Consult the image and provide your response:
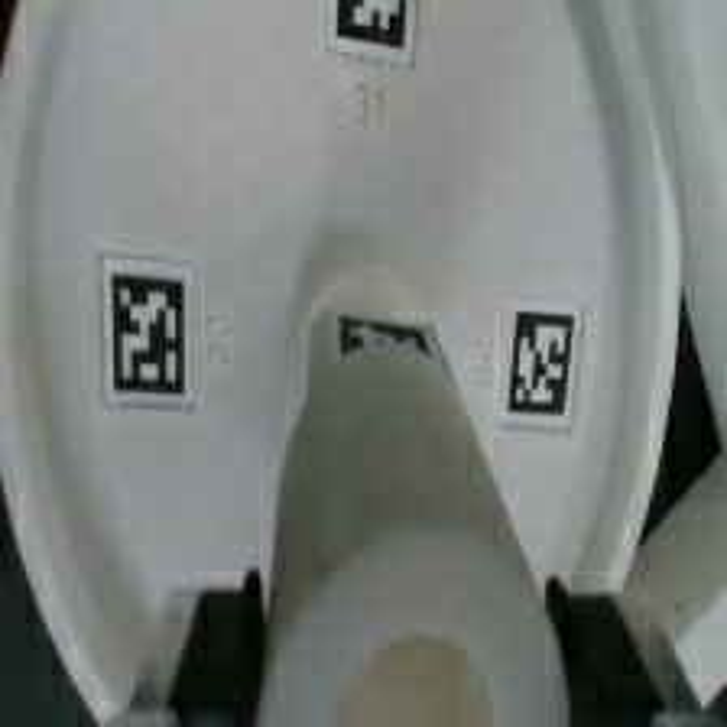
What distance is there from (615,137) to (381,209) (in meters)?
0.07

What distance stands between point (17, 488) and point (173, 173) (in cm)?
7.1

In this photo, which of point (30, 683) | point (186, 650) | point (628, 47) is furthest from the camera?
point (30, 683)

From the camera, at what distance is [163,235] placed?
5.84 inches

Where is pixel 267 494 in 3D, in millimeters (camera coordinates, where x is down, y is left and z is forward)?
(25, 33, 165)

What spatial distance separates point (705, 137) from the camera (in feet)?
0.47

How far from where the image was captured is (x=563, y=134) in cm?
16.0

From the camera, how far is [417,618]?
64 millimetres

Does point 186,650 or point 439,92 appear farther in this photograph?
point 439,92

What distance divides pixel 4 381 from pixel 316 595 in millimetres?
129

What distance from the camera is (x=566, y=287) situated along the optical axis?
0.17 metres

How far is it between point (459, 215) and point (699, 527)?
0.365 ft

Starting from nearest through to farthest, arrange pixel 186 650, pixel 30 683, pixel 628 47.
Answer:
pixel 186 650
pixel 628 47
pixel 30 683

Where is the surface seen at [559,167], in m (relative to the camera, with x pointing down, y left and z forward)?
(-0.034, -0.060, 0.162)

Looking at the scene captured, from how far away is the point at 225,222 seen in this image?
0.15 m

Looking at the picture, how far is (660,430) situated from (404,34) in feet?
0.37

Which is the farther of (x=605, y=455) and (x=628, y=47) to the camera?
(x=605, y=455)

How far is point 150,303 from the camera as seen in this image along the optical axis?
151 millimetres

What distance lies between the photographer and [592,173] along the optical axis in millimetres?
163

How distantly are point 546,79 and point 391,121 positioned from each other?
4.8 centimetres

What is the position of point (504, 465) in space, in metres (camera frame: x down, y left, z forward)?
(0.021, -0.047, 0.176)

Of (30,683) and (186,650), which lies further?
(30,683)

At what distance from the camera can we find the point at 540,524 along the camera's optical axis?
7.14 inches
